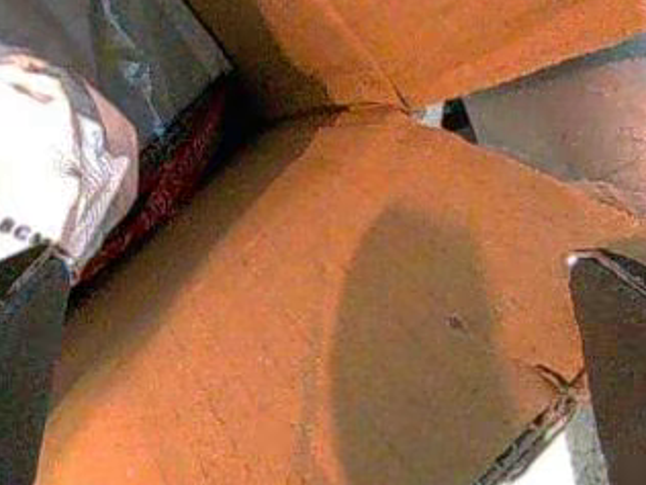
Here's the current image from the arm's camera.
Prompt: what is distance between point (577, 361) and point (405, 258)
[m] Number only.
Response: 0.045

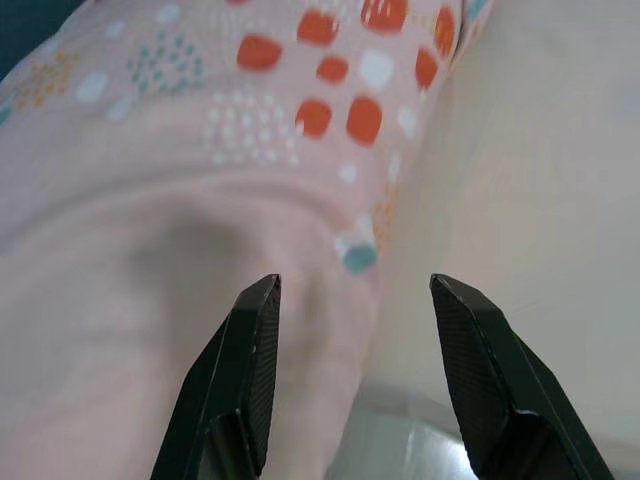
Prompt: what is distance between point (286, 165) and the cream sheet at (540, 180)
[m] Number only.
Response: 0.254

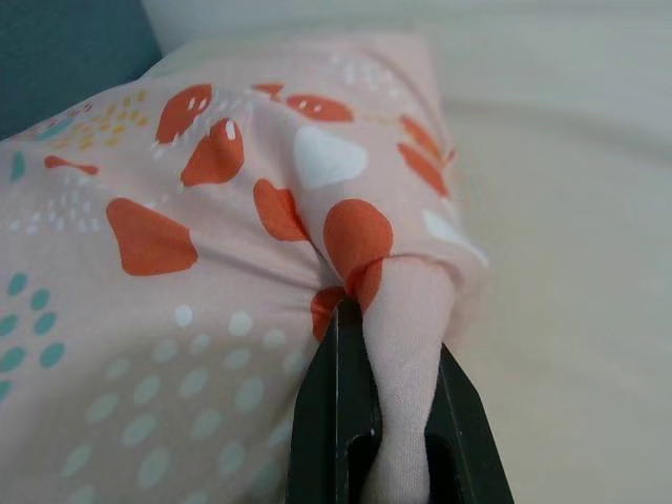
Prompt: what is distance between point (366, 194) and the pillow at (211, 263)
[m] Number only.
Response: 0.048

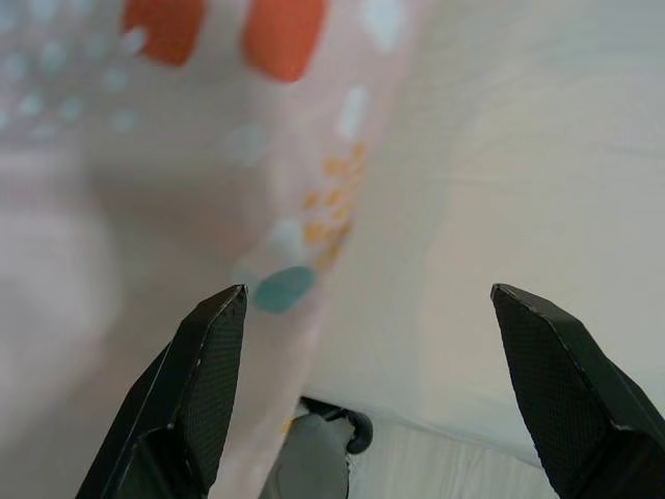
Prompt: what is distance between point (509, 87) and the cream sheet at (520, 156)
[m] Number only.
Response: 0.042

